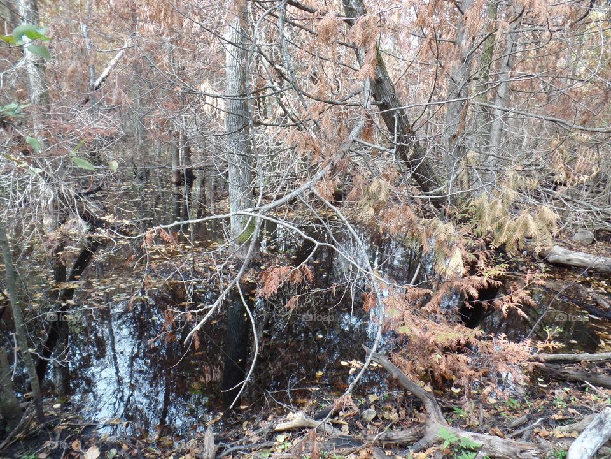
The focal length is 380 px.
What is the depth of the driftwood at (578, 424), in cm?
294.3
